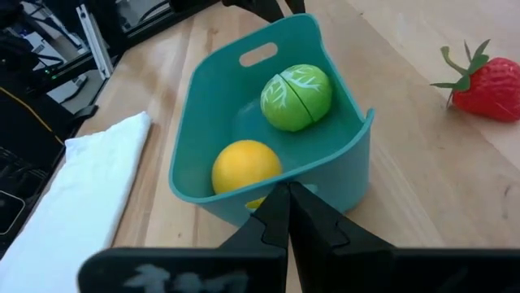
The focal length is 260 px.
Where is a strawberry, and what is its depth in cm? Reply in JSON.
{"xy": [484, 96], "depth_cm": 14.1}
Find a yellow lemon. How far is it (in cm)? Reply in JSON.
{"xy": [248, 163], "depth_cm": 14.5}
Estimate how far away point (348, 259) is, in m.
0.048
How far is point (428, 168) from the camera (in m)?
0.148
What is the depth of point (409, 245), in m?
0.128
